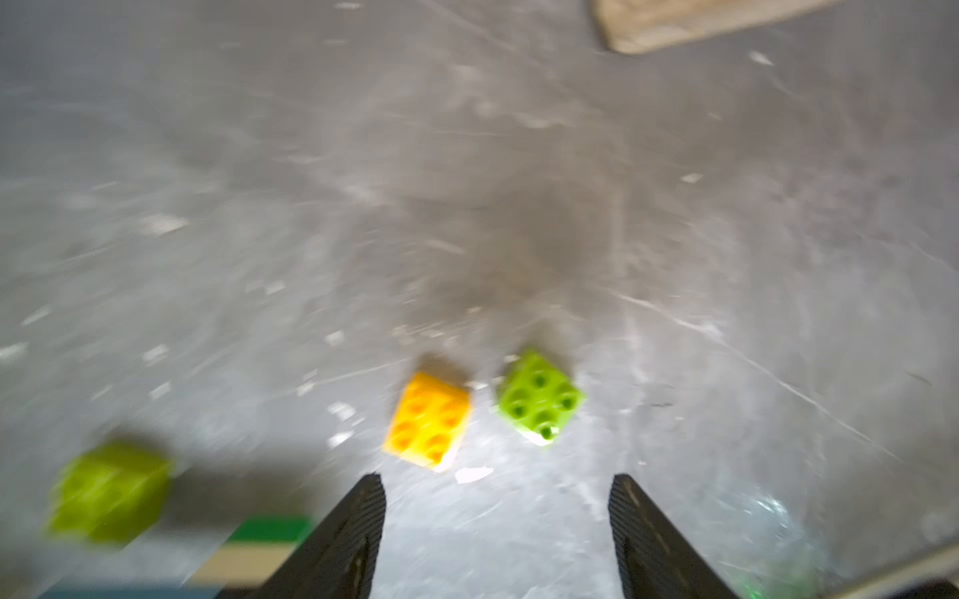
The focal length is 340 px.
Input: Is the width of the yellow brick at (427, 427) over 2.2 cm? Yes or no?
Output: Yes.
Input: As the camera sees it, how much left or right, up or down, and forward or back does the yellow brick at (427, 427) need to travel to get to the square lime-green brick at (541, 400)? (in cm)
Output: 5.4 cm to the right, then 1.1 cm up, then 0.3 cm forward.
